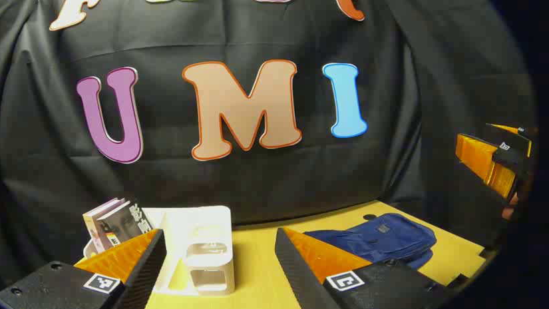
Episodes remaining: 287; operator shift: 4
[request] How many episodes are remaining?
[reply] There are 287 episodes remaining.
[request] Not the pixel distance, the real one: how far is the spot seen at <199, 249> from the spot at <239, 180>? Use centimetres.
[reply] 30.4 cm
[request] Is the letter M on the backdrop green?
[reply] No, the letter M is tan with an orange edge.
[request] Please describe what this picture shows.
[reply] A gripper faces a yellow table holding a white plastic container, some books and a dark blue bag, with large colourful letters on a black cloth behind.
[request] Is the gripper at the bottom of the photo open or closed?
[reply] It is open.
